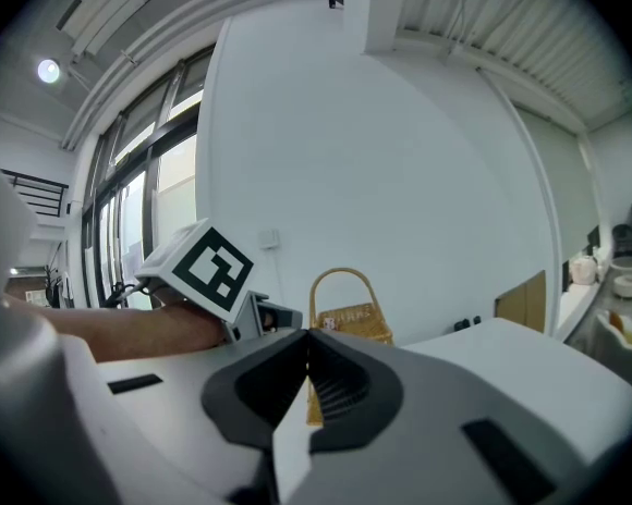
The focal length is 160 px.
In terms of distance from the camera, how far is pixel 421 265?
0.638 metres

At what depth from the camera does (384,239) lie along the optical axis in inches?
25.74

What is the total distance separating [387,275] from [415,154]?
58.9cm

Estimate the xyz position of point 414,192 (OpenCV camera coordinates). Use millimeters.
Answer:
(438, -264, 642)

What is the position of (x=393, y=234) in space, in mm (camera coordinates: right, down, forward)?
(326, -73, 650)

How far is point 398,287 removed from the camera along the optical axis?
2.121 ft

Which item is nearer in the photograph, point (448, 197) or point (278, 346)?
point (278, 346)

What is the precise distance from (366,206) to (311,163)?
312 millimetres

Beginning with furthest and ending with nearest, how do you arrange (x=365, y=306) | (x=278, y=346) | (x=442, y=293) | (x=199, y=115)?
(x=199, y=115), (x=442, y=293), (x=365, y=306), (x=278, y=346)

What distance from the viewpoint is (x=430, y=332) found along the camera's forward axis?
2.056 ft

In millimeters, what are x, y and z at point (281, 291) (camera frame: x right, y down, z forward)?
(-148, 169, 695)

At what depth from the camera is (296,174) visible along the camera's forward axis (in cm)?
68.7

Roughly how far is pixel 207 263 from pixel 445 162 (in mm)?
990

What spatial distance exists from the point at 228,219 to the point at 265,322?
70.6cm

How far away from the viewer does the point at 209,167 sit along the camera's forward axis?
0.726 metres

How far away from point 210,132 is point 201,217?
1.766 ft

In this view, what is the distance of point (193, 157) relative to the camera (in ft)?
3.663

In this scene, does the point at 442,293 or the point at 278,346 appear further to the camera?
the point at 442,293

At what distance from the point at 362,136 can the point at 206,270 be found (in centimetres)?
84.4

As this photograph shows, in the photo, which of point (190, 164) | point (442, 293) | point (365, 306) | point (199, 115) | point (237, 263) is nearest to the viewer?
point (237, 263)

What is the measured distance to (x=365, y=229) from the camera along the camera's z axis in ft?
2.170

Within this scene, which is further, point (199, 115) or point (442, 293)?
point (199, 115)

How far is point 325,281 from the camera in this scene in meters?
0.671
